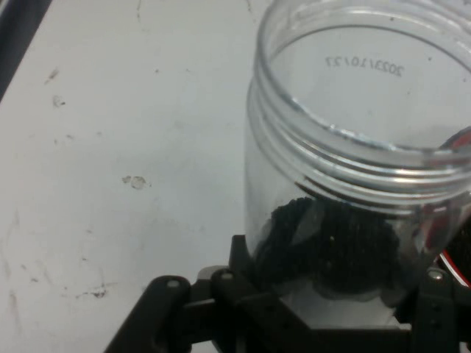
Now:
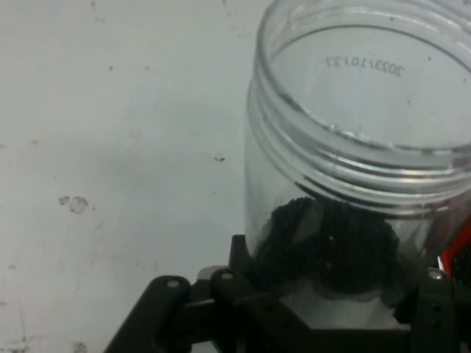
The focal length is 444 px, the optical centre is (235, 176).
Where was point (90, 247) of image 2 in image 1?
[150, 215]
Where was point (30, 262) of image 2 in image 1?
[104, 228]
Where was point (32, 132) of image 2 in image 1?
[97, 125]
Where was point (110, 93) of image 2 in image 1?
[158, 91]
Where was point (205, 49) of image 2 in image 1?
[235, 52]
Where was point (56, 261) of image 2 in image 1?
[124, 226]
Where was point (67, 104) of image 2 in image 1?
[123, 101]
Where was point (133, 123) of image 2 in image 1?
[178, 116]
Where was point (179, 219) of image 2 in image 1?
[219, 192]
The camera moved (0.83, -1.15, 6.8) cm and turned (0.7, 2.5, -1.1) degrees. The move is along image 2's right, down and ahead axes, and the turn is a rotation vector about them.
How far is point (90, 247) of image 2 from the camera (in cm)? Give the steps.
Same point in image 1: (150, 215)
Lens distortion: small
With the camera's turn undone = (150, 215) rotated by (-0.7, -2.5, 1.1) degrees = (129, 219)
Disparity in x = 129 − 90 = 39 px
Pixels from centre = 129 − 235 = -106 px
Depth = (focal length × move right − pixels from centre × move ahead) / disparity = (444 × 0.83 − (-106) × 6.8) / 39 = (368.52 − (-720.8)) / 39 = 1089.32 / 39 = 27.9 cm
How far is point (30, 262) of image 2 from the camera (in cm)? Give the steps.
Same point in image 1: (104, 228)
Lens distortion: small
With the camera's turn undone = (104, 228) rotated by (-0.7, -2.5, 1.1) degrees = (81, 232)
Disparity in x = 81 − 30 = 51 px
Pixels from centre = 81 − 235 = -154 px
Depth = (focal length × move right − pixels from centre × move ahead) / disparity = (444 × 0.83 − (-154) × 6.8) / 51 = (368.52 − (-1047.2)) / 51 = 1415.72 / 51 = 27.8 cm
